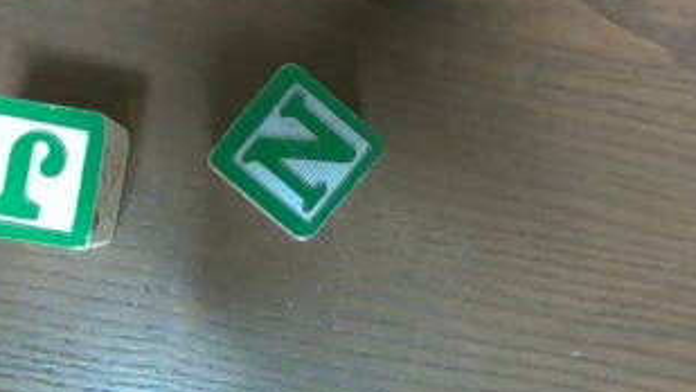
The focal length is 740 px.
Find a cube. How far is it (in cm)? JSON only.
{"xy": [296, 154], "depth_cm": 16.2}
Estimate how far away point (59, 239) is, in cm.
15.7
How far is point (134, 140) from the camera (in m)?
0.19
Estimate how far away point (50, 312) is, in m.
0.19
